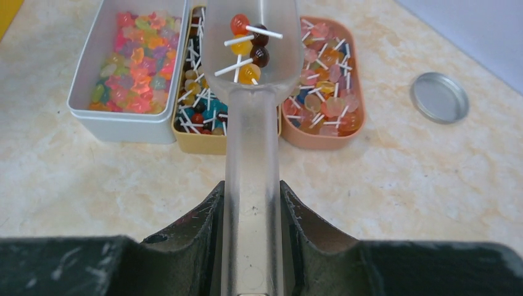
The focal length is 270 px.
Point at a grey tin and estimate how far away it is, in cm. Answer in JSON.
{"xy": [440, 98], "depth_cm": 39.4}
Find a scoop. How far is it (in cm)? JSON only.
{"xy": [251, 253], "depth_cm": 10.3}
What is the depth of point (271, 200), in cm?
11.4
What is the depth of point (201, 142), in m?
0.289
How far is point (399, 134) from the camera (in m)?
0.364
